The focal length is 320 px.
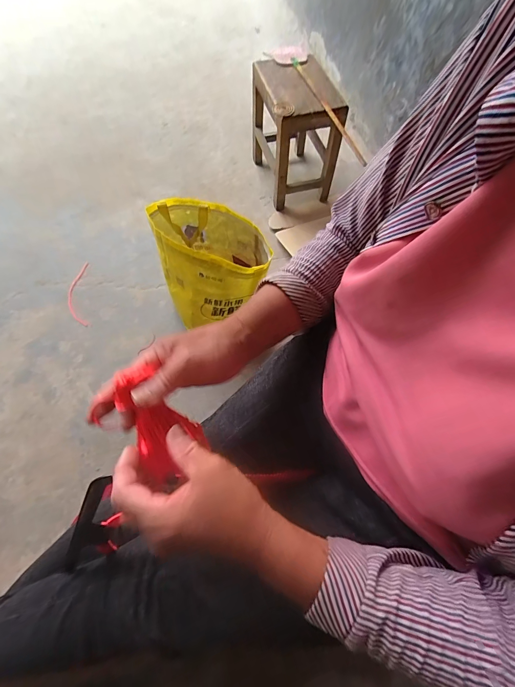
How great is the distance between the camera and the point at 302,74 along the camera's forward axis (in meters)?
0.857

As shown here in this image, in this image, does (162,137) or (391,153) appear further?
(162,137)

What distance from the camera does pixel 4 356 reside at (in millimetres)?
841

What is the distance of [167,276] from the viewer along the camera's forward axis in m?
0.789

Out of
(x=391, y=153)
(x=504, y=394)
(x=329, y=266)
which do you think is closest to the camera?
(x=504, y=394)

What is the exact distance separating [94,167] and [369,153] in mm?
950

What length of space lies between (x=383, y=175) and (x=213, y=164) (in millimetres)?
1007

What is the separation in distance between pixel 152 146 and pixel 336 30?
0.829 m

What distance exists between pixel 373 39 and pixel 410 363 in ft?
4.090

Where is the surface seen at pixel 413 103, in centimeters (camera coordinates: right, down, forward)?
(44.7, -68.9, 92.9)

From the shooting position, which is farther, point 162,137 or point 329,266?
point 162,137

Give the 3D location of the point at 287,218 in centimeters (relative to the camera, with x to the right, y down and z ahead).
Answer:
(9.9, -40.7, 105.3)

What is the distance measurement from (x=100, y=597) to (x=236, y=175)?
1.146 meters

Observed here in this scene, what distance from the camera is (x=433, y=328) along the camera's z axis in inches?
10.19

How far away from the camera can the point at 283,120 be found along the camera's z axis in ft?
2.672

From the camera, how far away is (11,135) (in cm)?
125.9

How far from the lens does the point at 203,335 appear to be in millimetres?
328

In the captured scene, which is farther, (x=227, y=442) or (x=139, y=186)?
(x=139, y=186)

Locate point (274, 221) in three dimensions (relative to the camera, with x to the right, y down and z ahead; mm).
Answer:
(53, -391, 1037)

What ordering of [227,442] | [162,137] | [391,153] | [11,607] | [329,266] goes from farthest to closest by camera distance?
1. [162,137]
2. [11,607]
3. [227,442]
4. [329,266]
5. [391,153]

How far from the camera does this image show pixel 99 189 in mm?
1082

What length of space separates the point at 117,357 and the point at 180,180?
2.165 feet

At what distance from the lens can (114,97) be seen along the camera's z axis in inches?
49.73
